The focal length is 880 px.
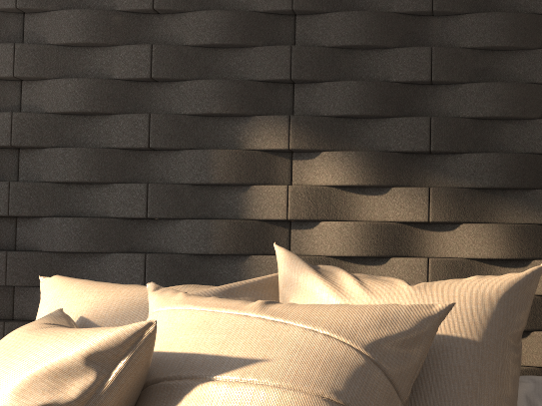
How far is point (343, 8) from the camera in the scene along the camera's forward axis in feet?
8.32

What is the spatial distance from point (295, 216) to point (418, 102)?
477mm

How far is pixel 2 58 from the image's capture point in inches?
107

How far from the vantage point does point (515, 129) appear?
241cm

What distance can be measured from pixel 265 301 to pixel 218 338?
13cm

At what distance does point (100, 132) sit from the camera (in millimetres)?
2677

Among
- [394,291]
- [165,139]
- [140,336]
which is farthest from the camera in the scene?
[165,139]

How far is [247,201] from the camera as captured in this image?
256 cm

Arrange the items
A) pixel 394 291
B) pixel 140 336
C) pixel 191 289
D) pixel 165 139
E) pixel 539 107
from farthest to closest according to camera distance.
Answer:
pixel 165 139 > pixel 539 107 > pixel 191 289 > pixel 394 291 > pixel 140 336

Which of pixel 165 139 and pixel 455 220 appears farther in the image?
pixel 165 139

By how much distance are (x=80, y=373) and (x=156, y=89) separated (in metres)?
1.30

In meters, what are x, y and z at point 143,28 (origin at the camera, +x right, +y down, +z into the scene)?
(-0.36, -0.51, 2.67)

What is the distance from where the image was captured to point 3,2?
2.73m

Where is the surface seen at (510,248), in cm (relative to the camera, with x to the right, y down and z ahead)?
(66, 13, 236)

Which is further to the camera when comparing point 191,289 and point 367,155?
point 367,155

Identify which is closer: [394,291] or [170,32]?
[394,291]

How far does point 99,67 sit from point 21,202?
44cm

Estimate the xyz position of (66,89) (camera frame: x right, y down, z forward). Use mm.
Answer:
(-570, -324, 2675)

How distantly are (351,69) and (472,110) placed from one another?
368mm

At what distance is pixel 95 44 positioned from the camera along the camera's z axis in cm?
268

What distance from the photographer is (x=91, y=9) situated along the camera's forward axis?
2.67 m

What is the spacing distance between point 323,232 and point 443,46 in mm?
634

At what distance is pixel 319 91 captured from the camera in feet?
8.32
